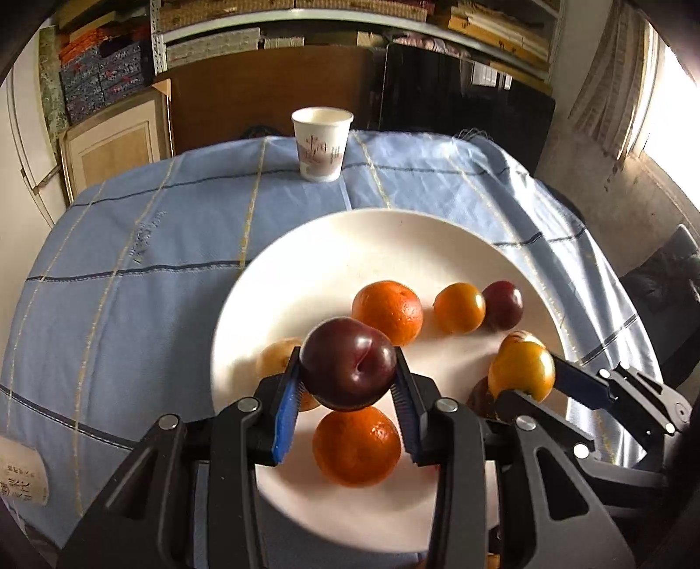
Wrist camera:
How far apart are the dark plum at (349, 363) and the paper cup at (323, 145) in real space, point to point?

Roughly 10.5 inches.

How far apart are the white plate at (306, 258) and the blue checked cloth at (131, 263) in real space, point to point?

Roughly 7.8 inches.

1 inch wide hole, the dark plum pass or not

No.

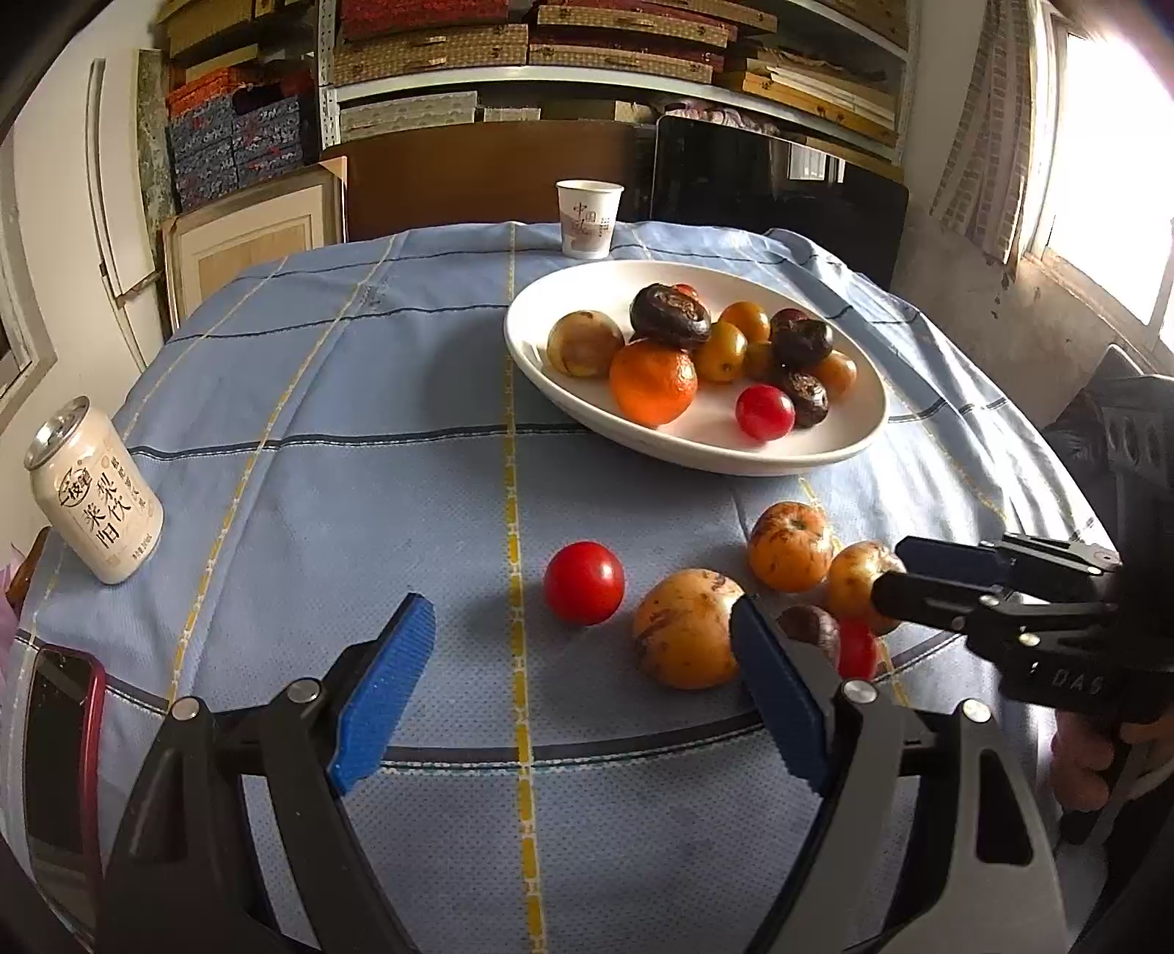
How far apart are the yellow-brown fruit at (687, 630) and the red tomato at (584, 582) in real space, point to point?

Roughly 1.5 inches.

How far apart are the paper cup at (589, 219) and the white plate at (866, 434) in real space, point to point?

Roughly 14.0 inches.

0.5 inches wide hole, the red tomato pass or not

No.

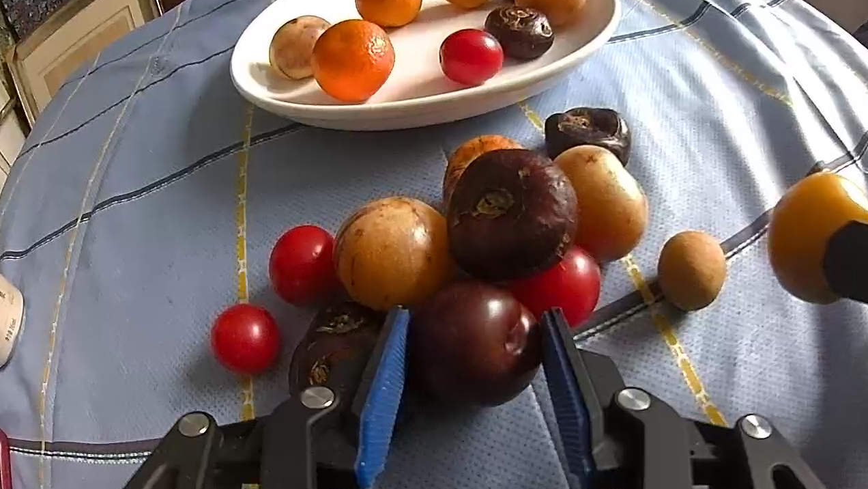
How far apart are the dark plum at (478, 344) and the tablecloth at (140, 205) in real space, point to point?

Roughly 9.4 inches.

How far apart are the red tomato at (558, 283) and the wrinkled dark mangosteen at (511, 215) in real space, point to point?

Roughly 1.0 inches.

